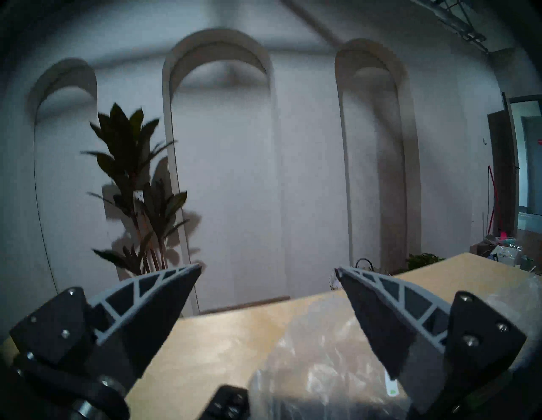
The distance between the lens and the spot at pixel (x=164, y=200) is 1.3 m.
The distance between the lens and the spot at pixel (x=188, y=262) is 1.6 m.
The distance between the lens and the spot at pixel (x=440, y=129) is 1.7 m.
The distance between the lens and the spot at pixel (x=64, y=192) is 1.4 m.
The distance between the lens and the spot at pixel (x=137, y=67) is 1.2 m.
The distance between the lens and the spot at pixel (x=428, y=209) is 1.8 m.
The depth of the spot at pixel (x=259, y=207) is 1.7 m.
